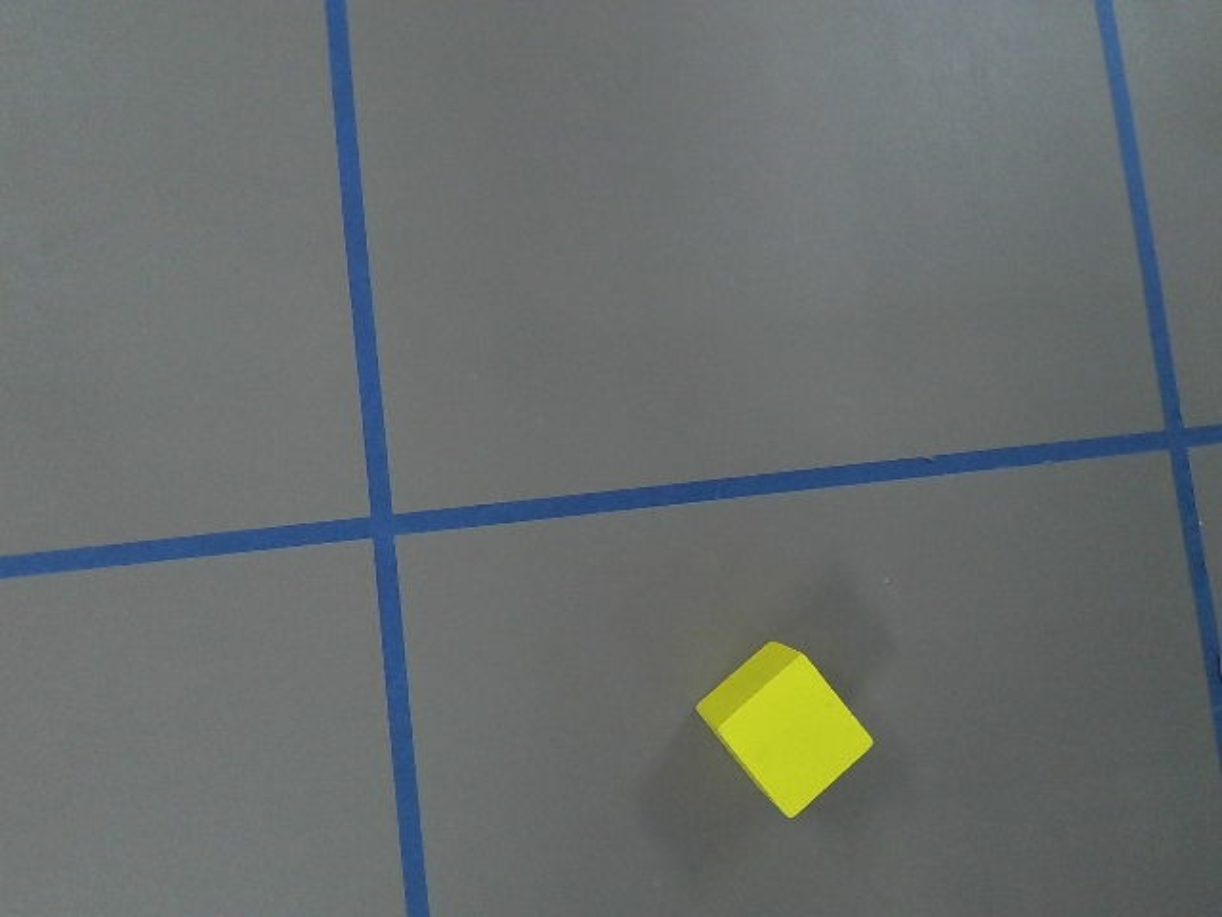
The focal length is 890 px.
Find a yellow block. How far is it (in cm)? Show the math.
Location: (778, 715)
Edge pixels: (739, 669), (831, 781)
Size in the image = sqrt((831 - 739)^2 + (781 - 669)^2) = 145 px
Physical size: about 6.3 cm
Distance from the camera = focal length * physical size / size in the image = 890 * 6.3 / 145 = 38.7 cm
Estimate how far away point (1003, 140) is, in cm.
46.0
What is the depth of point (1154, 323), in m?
0.460
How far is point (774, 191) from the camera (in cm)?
44.7
